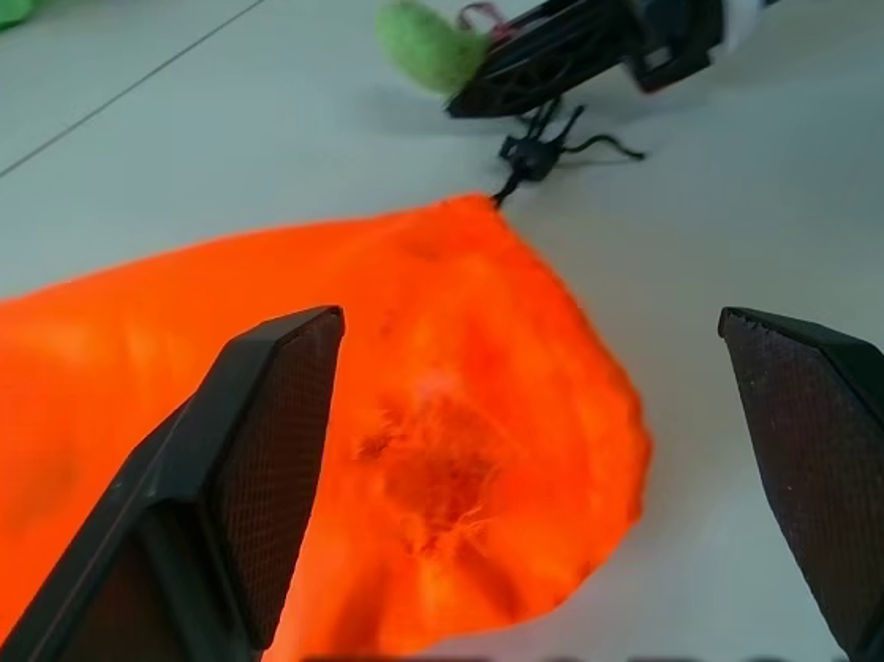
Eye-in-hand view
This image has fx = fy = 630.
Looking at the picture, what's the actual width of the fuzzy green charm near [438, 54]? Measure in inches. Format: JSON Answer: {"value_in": 1.0}
